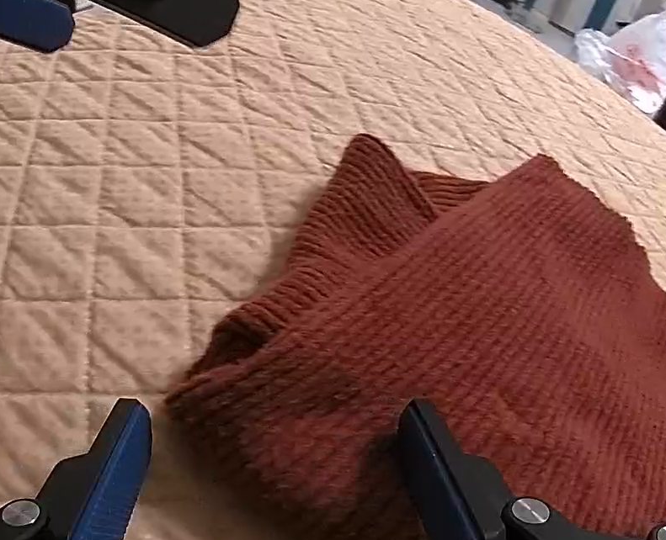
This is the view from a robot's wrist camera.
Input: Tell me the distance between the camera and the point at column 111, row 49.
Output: 8.2 inches
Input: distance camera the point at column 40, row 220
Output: 5.4 inches
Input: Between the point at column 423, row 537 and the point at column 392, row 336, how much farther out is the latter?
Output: 1.0 inches
